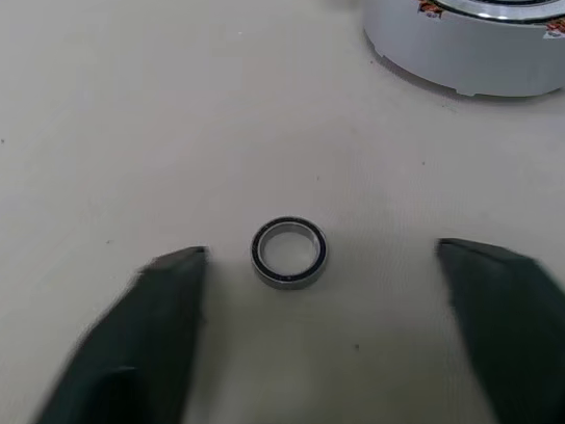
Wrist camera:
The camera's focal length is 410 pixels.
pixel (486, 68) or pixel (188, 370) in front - Pixel (188, 370)
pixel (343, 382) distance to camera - 9.0 cm
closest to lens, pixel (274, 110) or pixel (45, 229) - Pixel (45, 229)
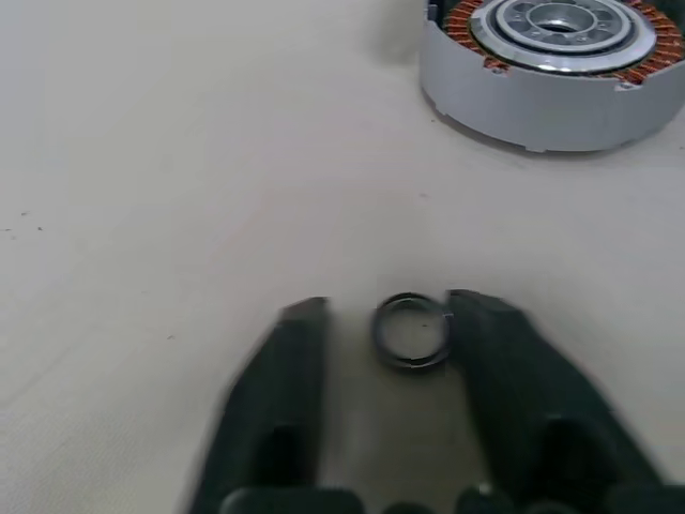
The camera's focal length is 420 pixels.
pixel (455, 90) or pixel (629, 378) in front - Pixel (629, 378)
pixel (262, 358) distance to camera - 9.0 cm
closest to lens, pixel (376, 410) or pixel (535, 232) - Pixel (376, 410)
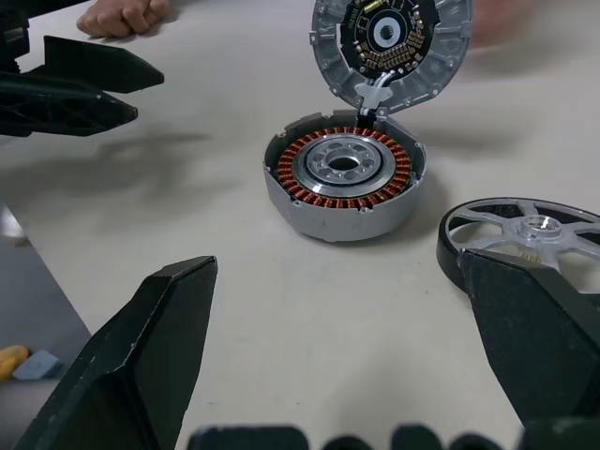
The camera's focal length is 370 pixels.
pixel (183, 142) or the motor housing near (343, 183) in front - The motor housing near (343, 183)
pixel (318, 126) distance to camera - 24.2 cm
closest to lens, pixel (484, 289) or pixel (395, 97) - Pixel (484, 289)
